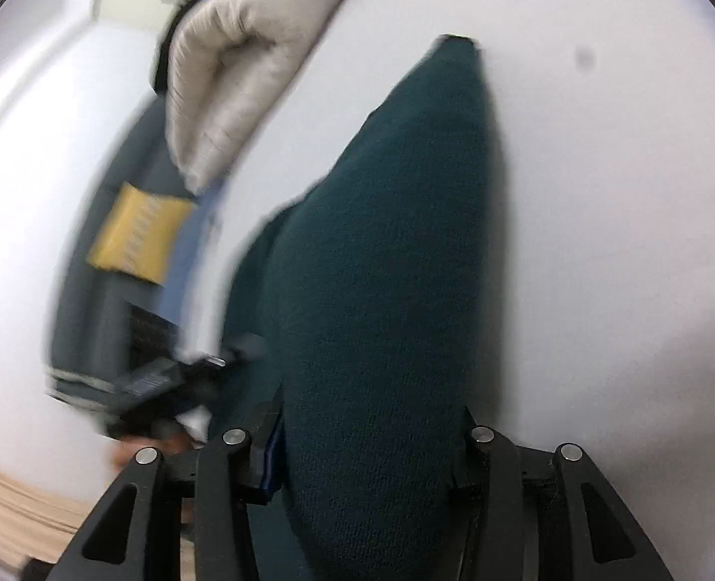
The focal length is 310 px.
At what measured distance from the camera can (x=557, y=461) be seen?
6.0 centimetres

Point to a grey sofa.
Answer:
[87,288]

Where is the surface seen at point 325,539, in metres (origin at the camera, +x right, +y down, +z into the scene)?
(-0.009, 0.068, 0.064)

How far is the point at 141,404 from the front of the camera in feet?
0.582

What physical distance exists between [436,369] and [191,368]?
7.78 inches

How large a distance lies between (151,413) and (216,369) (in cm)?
6.7

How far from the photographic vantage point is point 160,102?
4.653 ft

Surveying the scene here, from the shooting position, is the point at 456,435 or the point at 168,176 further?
the point at 168,176

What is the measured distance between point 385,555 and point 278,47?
815 mm

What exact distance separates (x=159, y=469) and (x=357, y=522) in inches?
2.16

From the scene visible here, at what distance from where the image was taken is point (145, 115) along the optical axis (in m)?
1.377

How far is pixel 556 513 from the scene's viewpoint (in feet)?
0.157

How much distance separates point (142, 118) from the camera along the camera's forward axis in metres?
1.370

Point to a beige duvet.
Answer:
[228,78]

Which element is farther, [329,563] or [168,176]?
[168,176]

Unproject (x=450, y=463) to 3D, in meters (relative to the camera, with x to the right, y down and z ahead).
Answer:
(0.024, 0.046, 0.070)

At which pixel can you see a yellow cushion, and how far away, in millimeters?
[137,238], 1184 millimeters

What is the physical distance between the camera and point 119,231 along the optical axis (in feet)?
3.806

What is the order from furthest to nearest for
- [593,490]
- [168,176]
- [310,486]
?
[168,176]
[310,486]
[593,490]

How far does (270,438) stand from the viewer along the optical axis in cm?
7.8
